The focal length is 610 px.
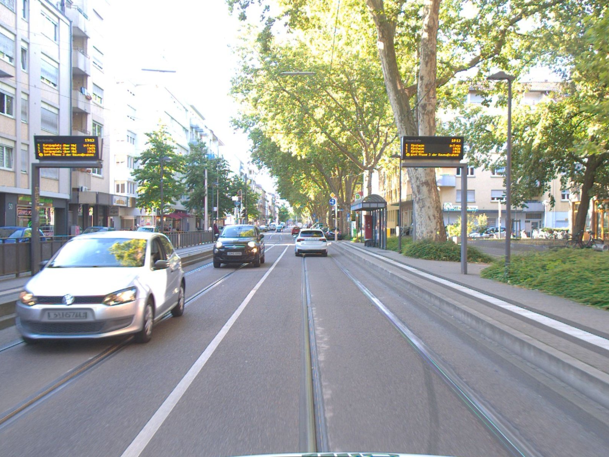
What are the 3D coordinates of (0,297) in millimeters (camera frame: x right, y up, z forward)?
(-5306, -1142, 10848)

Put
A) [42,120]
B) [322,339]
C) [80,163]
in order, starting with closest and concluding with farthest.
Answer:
[322,339] < [80,163] < [42,120]

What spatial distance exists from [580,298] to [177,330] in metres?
6.58

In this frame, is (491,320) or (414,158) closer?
(491,320)

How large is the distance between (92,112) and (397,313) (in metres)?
41.4

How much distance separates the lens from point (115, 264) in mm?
8816

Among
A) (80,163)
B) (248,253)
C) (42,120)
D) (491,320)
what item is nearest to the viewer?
(491,320)

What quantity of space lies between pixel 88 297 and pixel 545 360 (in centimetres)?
557

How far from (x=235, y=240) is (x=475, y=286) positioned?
13.0m

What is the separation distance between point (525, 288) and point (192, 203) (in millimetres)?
64882

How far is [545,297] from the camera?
10.6 meters

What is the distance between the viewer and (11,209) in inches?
1356

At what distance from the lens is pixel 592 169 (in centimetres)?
3449

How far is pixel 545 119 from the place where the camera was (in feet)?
100

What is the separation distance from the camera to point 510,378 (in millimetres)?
6169

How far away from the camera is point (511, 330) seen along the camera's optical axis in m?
7.05

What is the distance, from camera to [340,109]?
47590 mm

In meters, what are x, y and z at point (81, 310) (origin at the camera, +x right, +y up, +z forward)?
(-2.89, -1.01, 8.03)

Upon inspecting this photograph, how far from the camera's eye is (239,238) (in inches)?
940

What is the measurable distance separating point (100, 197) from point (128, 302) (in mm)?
37681

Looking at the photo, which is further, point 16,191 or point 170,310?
point 16,191

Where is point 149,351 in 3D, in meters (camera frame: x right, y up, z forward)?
(-1.95, -1.47, 7.77)

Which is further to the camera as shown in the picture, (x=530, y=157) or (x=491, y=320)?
(x=530, y=157)
